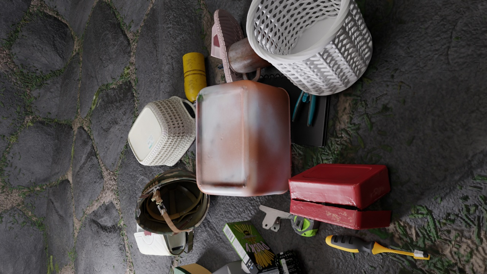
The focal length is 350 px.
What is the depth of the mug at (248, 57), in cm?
89.4
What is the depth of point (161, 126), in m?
1.093
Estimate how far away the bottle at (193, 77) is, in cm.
110.1
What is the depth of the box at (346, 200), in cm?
66.3
